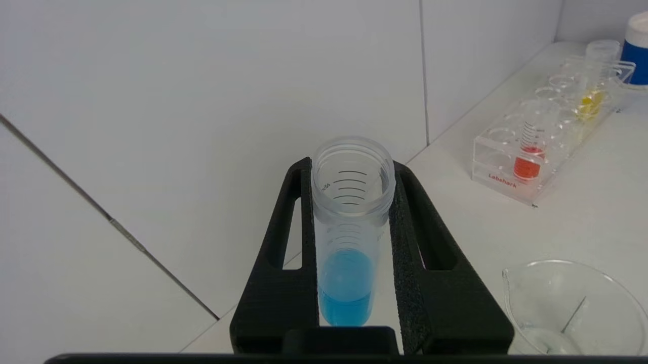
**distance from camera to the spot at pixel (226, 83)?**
28.2cm.

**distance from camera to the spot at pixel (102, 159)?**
24.9cm.

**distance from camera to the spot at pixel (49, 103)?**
21.5cm.

